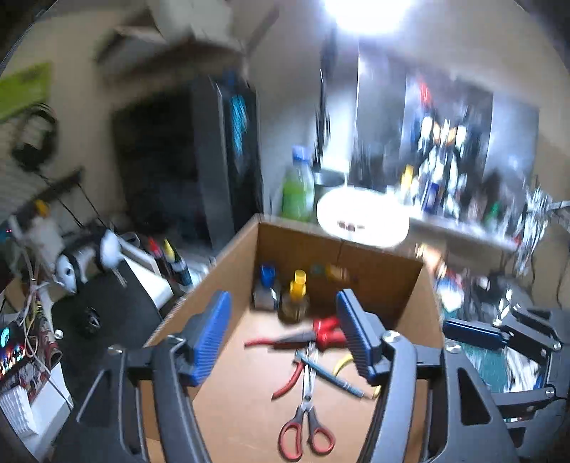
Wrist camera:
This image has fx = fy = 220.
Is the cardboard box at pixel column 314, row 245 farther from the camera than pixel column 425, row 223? No.
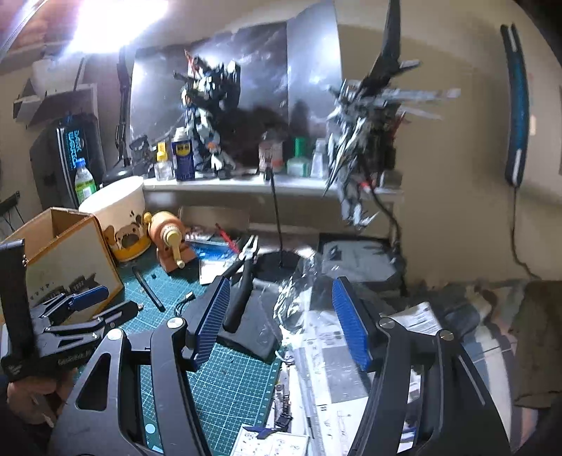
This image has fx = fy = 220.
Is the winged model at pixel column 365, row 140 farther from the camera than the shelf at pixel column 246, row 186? No.
